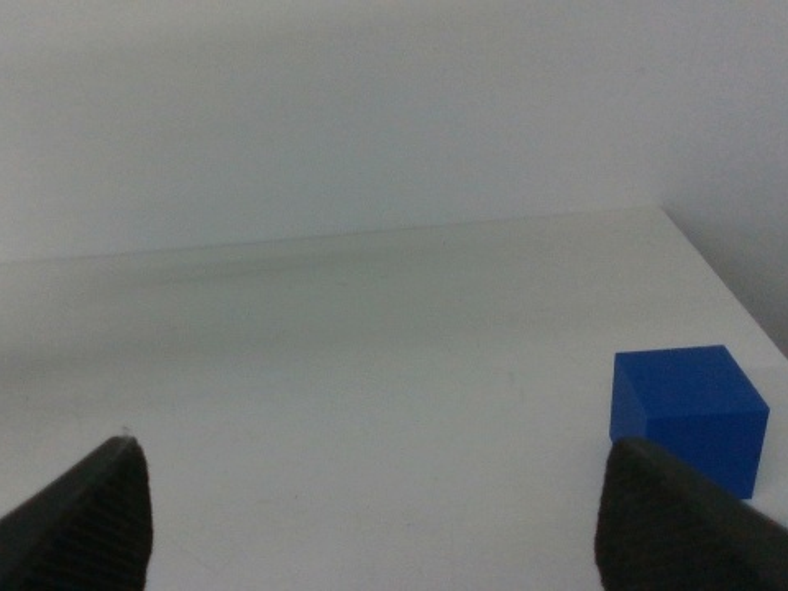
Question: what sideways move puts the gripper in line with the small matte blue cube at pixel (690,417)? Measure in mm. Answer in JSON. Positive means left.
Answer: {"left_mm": -138}

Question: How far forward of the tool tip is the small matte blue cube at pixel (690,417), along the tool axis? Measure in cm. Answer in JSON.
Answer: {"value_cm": 16.9}

